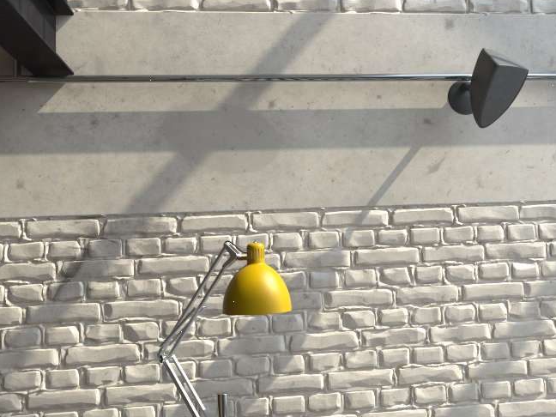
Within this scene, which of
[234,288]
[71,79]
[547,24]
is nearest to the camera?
[234,288]

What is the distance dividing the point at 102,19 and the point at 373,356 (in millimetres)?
1657

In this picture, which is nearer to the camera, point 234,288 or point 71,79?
point 234,288

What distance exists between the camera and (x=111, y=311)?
2884 millimetres

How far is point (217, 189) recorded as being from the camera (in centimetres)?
293

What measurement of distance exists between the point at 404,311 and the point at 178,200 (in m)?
0.97

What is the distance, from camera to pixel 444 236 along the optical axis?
299cm

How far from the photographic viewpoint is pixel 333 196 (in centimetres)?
296

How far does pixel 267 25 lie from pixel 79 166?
895 mm

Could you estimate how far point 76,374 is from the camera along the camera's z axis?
2870 mm

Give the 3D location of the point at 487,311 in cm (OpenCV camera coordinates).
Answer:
(83, 41, 298)

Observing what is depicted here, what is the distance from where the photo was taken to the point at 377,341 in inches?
116

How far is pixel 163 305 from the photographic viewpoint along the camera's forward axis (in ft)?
9.51

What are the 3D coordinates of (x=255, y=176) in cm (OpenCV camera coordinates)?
(-9, -12, 294)

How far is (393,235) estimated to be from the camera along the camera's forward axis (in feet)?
9.74

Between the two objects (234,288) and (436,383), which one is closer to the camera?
(234,288)

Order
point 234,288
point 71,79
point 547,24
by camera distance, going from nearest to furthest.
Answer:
1. point 234,288
2. point 71,79
3. point 547,24

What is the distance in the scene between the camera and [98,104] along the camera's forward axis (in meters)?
2.91

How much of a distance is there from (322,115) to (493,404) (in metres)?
1.32

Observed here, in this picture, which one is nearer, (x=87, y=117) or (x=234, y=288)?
(x=234, y=288)

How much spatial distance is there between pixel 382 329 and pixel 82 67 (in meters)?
1.52

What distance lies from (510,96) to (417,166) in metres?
0.45

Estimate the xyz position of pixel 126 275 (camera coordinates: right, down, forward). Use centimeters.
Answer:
(-56, 25, 290)
